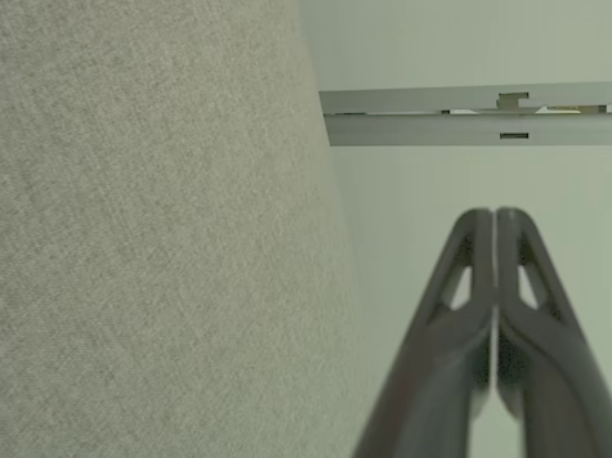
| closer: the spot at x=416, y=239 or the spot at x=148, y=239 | the spot at x=148, y=239 |
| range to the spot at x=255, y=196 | 334 mm |
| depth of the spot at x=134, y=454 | 250 mm |
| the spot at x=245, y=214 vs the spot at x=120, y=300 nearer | the spot at x=120, y=300 |
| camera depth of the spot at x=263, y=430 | 337 mm |
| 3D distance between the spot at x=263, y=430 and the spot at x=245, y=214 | 110 mm |
